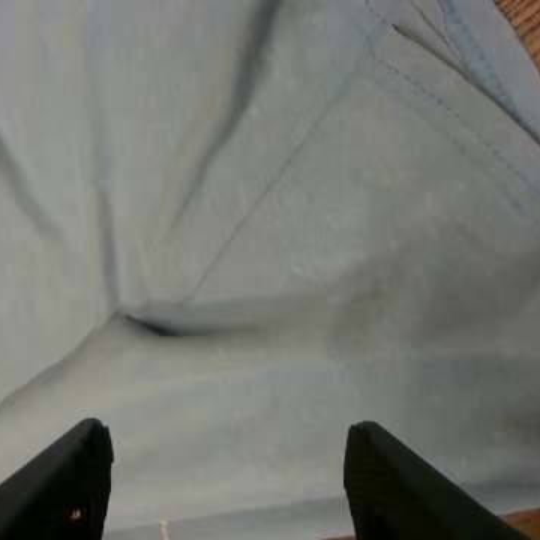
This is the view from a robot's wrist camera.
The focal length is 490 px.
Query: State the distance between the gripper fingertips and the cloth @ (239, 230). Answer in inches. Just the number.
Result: 4.7
